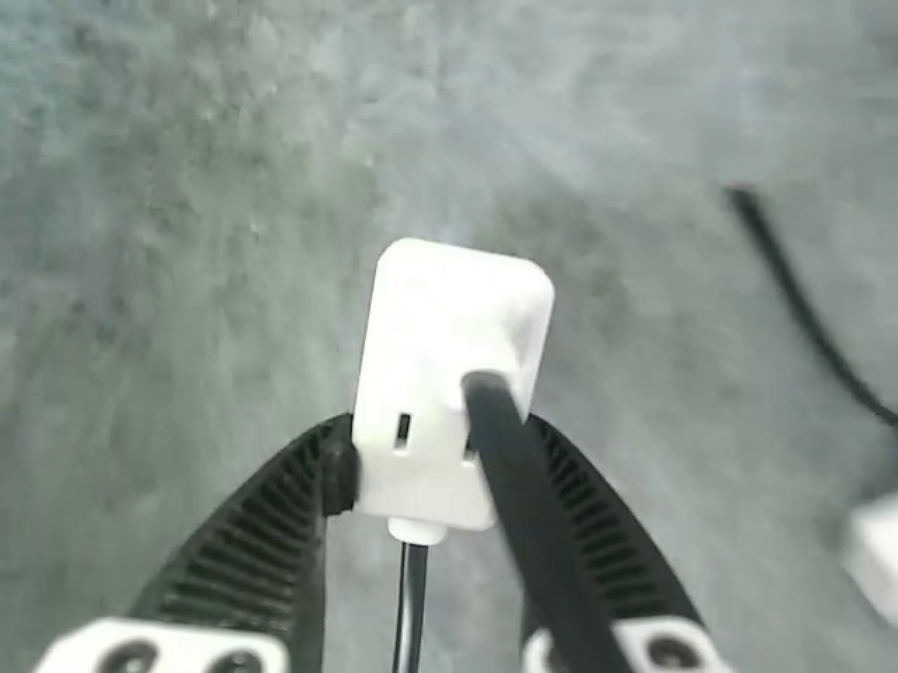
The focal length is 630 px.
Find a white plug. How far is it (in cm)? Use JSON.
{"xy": [456, 311], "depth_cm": 10.9}
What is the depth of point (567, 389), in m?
0.162
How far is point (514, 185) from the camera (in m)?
0.147
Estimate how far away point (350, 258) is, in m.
0.152
